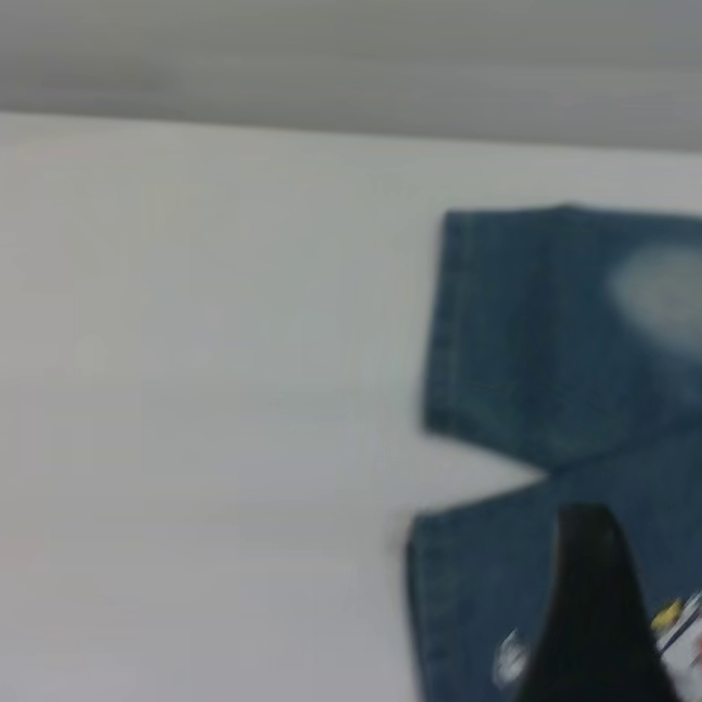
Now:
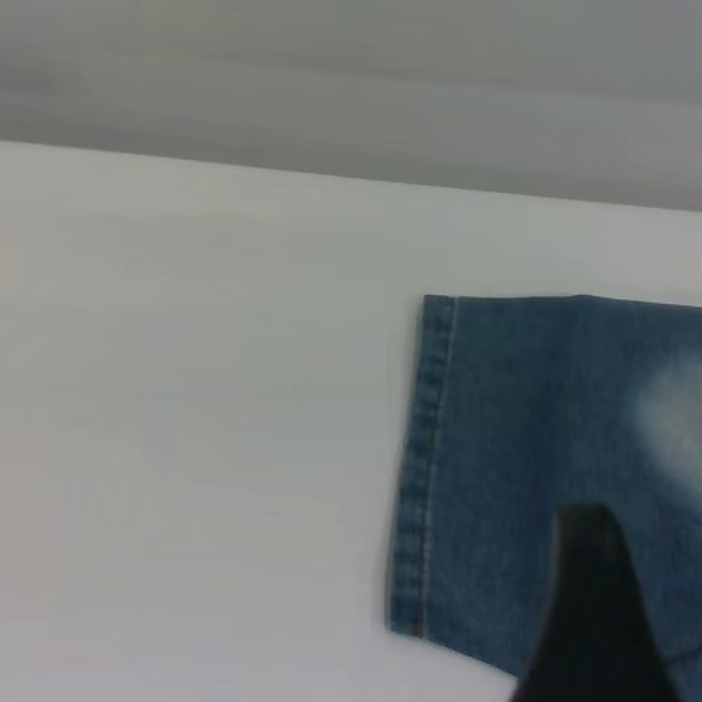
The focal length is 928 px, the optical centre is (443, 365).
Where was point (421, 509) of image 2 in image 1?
[448, 353]
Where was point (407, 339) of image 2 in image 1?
[434, 241]
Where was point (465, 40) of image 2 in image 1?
[470, 20]
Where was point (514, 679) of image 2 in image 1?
[520, 463]
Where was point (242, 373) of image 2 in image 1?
[309, 265]
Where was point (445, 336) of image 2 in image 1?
[463, 238]
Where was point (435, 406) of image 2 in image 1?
[456, 285]
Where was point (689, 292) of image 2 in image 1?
[656, 205]
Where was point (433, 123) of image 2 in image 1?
[450, 93]
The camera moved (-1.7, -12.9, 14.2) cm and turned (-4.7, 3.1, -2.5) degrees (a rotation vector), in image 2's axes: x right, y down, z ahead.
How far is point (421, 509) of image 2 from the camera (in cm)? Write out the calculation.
In image 1: (448, 353)
Lens distortion: small
With the camera's turn undone = (448, 353) rotated by (4.7, -3.1, 2.5) degrees = (400, 276)
Disparity in y = 276 - 509 = -233 px
Pixels from centre = 276 - 365 = -89 px
Depth = (focal length × move down - pixels from centre × move ahead) / disparity = (928 × (-12.9) - (-89) × 14.2) / (-233) = (-11971.2 - (-1263.8)) / (-233) = -10707.4 / (-233) = 46.0 cm
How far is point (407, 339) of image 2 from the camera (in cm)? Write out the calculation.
In image 1: (434, 241)
Lens distortion: small
With the camera's turn undone = (434, 241) rotated by (4.7, -3.1, 2.5) degrees = (390, 161)
Disparity in y = 161 - 339 = -178 px
Pixels from centre = 161 - 365 = -204 px
Depth = (focal length × move down - pixels from centre × move ahead) / disparity = (928 × (-12.9) - (-204) × 14.2) / (-178) = (-11971.2 - (-2896.8)) / (-178) = -9074.4 / (-178) = 51.0 cm
